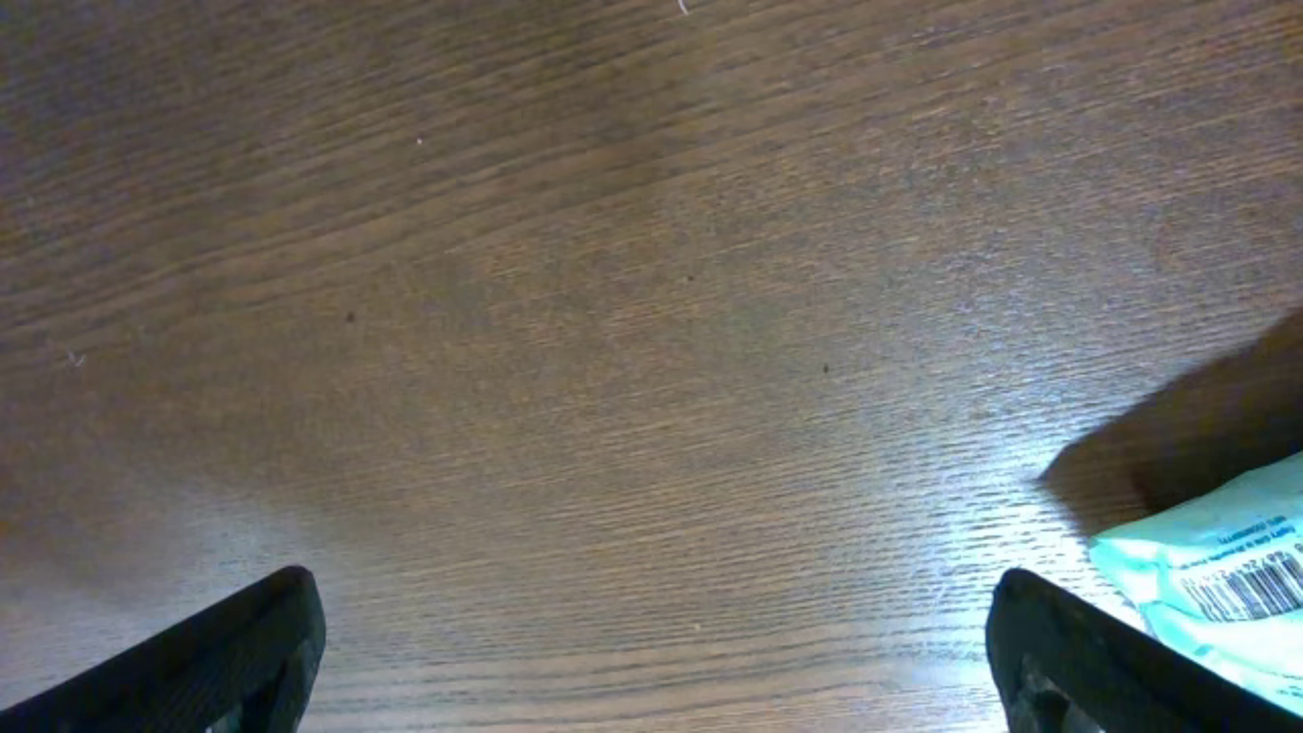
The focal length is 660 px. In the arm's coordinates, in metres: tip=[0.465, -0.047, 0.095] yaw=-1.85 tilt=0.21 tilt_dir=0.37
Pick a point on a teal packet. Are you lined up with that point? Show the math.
Teal packet: at (1222, 571)
Spot straight below the gripper: (691, 394)
Gap right in the picture: about 0.129 m
Gap up in the picture: about -0.029 m
Picture right, in the arm's axes = (cos(yaw), sin(yaw)) = (cos(-1.85), sin(-1.85)) = (-0.276, -0.961)
Picture up, in the arm's axes = (-sin(yaw), cos(yaw)) = (0.961, -0.276)
Move = gap right * picture right + gap up * picture up = 0.129 * (-0.276, -0.961) + (-0.029) * (0.961, -0.276) = (-0.063, -0.116) m
Goal = tip + move = (0.465, -0.047) + (-0.063, -0.116) = (0.402, -0.163) m
Distance to move = sqrt((-0.063)^2 + (-0.116)^2) = 0.132 m
Lined up (within 0.02 m)? 0.132 >= 0.02, so no
